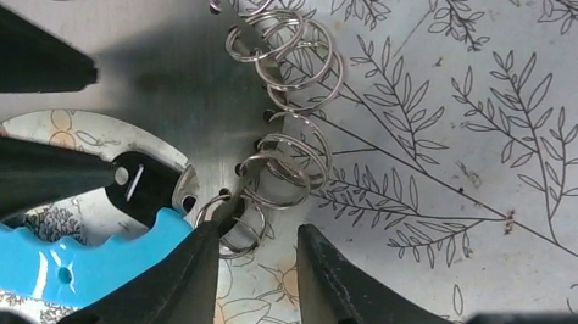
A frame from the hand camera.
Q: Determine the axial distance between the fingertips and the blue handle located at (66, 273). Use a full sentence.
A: Moving straight along its axis, the tool tip reaches the level of the blue handle located at (66, 273) after 0.5 cm.
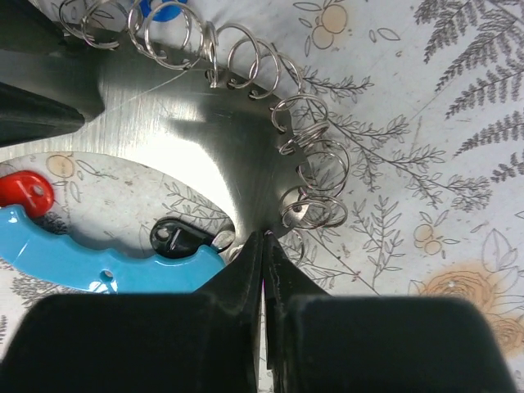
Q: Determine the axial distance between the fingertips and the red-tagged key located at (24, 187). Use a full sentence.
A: Moving straight along its axis, the tool tip reaches the level of the red-tagged key located at (24, 187) after 1.9 cm.
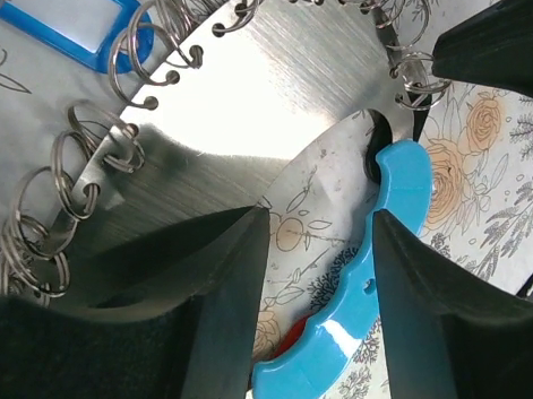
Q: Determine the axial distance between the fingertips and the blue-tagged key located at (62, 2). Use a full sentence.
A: Moving straight along its axis, the tool tip reaches the level of the blue-tagged key located at (62, 2) after 1.8 cm.
